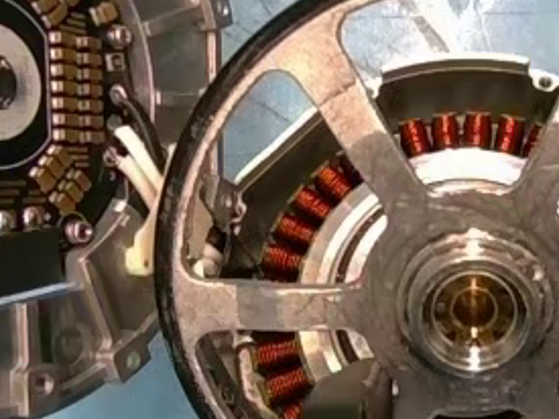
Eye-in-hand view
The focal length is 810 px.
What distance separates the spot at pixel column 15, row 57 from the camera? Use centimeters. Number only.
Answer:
12.0
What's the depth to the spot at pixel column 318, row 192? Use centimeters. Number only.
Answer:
14.8
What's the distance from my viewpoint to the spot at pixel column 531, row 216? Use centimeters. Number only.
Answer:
9.5
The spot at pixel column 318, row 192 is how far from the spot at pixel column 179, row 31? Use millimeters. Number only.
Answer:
37
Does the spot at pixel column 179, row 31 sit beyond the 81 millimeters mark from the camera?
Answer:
Yes.
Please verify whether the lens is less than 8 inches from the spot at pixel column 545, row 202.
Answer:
Yes.
